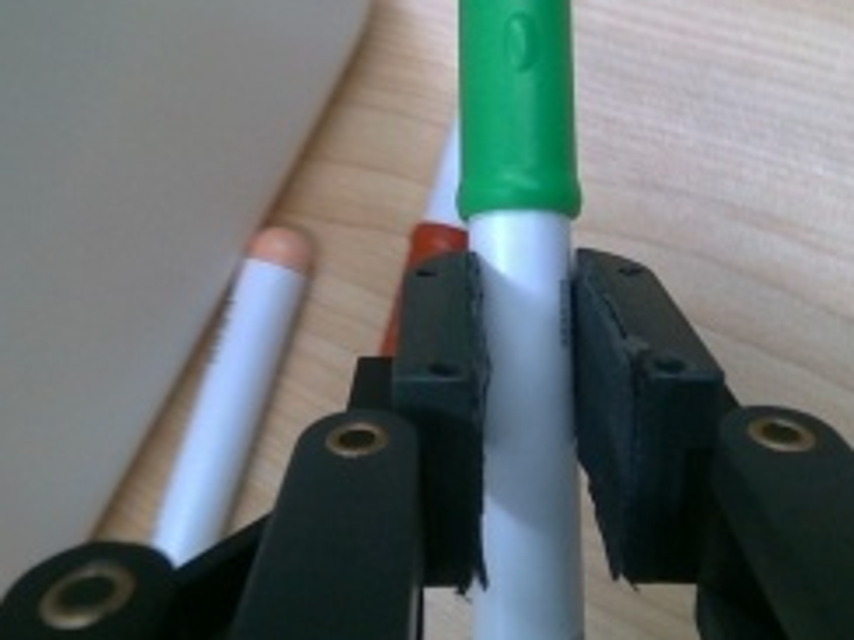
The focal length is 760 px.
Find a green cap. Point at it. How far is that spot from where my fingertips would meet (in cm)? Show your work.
Where the fingertips would meet: at (517, 303), depth ~ 11.2 cm
Green cap: at (516, 162), depth ~ 9.0 cm
Ahead = object depth - fingertip depth = 9.0 - 11.2 = -2.2 cm
Right of the fingertips ~ -0.2 cm
Down from the fingertips ~ -1.8 cm
Straight-line distance = sqrt(ahead**2 + right**2 + down**2) = sqrt((-2.2)**2 + (-0.2)**2 + (-1.8)**2) = 2.8 cm
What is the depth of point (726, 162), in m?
0.170
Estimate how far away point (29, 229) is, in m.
0.117
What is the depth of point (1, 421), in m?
0.130
